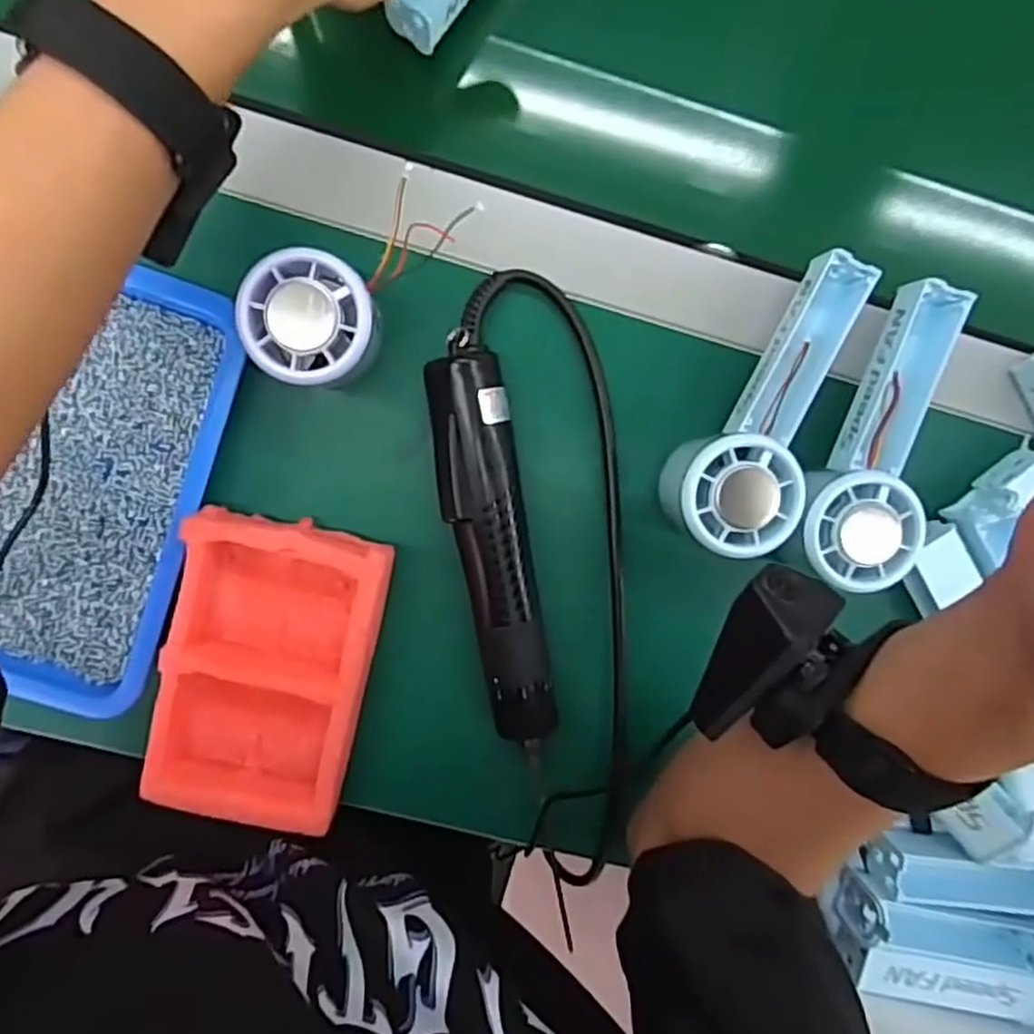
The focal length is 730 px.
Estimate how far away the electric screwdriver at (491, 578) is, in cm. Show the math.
Opposite edges: (465, 332), (535, 771)
True span parallel to the image plane ≈ 22.6 cm
Span in the image = √((535 − 465)² + (771 − 332)²) = 445 px
Distance from the camera = focal length × true span / span in the image = 730 × 22.6 / 445 = 37.1 cm
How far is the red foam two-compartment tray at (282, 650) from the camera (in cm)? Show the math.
Opposite edges: (301, 520), (241, 824)
True span parallel to the image plane ≈ 15.6 cm
Span in the image = √((301 − 241)² + (824 − 520)²) = 310 px
Distance from the camera = focal length × true span / span in the image = 730 × 15.6 / 310 = 36.7 cm
